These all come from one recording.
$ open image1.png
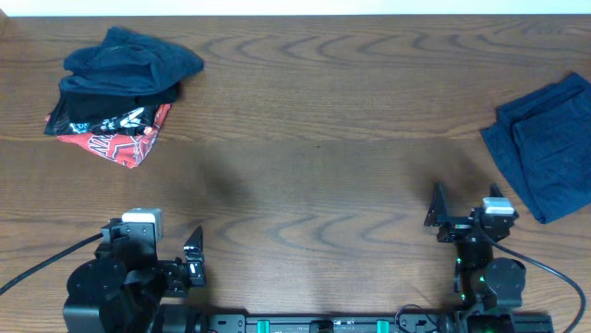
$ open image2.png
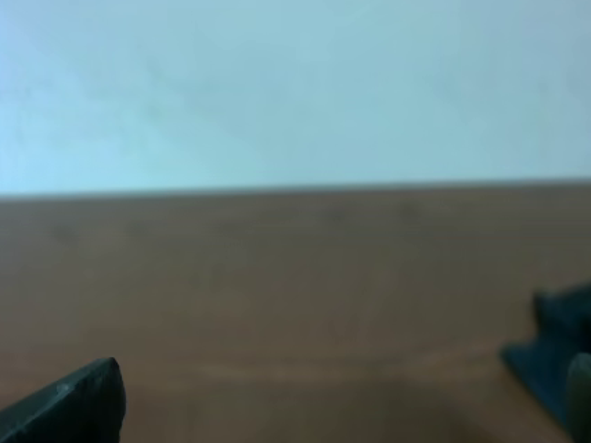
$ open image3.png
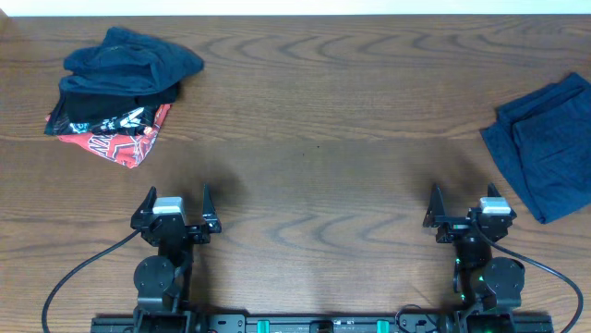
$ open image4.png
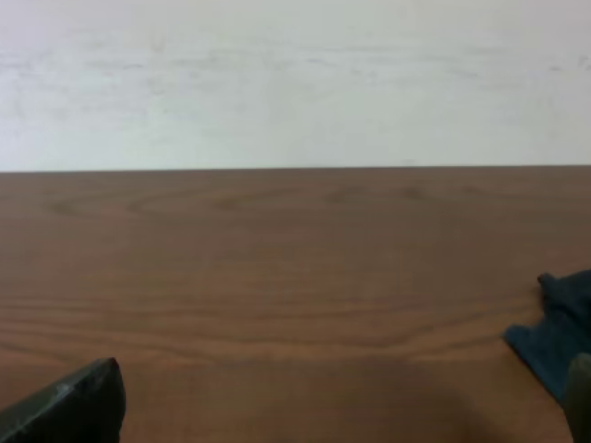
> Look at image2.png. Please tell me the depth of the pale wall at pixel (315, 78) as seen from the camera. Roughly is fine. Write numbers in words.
Fifty-six centimetres.
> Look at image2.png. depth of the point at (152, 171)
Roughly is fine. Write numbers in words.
Sixty-three centimetres.
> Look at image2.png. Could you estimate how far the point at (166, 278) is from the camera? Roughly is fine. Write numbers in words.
Forty-six centimetres.
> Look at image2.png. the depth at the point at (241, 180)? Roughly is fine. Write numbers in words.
Sixty-three centimetres.
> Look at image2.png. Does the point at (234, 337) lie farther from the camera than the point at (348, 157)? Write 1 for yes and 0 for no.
0
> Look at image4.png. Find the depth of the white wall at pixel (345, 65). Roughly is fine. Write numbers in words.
Fifty-five centimetres.
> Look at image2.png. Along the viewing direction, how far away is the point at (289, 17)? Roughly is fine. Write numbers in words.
Fifty-three centimetres.
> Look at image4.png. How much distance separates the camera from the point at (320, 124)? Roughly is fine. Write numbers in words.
Fifty-nine centimetres.
